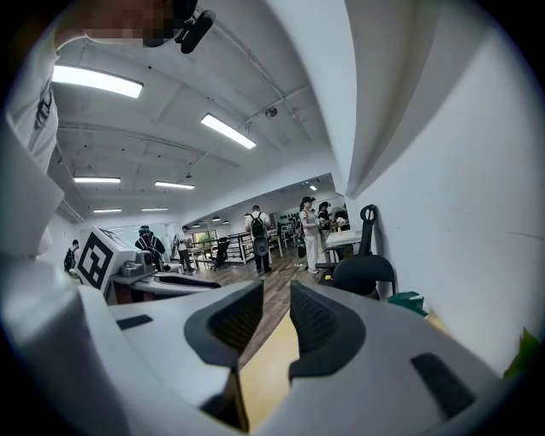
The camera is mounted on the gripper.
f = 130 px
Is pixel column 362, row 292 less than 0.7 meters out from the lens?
No.
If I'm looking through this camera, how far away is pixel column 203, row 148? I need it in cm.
307.3 centimeters.
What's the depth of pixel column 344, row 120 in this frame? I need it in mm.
576 millimeters.
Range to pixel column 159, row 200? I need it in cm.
487.1 centimeters.
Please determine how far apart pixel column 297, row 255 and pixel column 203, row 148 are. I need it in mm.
4399 millimeters.
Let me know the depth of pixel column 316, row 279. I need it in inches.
91.2 inches.
